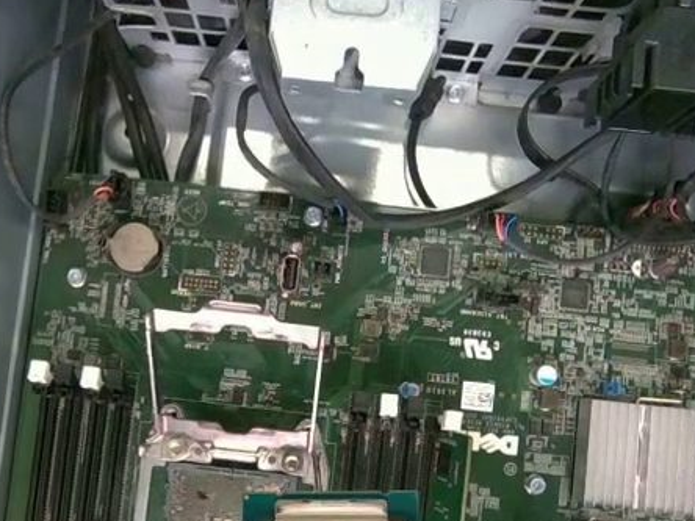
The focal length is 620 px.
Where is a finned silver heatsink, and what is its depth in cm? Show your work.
Location: (637, 457)
Edges: (633, 510), (642, 404)
Span in pixels = sqrt((642 - 633)**2 + (510 - 404)**2) = 106 px
Physical span ~ 4.1 cm
Distance from the camera = focal length * physical span / span in pixels = 620 * 4.1 / 106 = 24.0 cm
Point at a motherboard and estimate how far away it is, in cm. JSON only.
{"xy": [572, 413], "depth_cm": 24.9}
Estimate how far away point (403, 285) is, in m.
0.25
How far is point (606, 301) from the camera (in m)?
0.25
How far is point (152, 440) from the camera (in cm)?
24.9
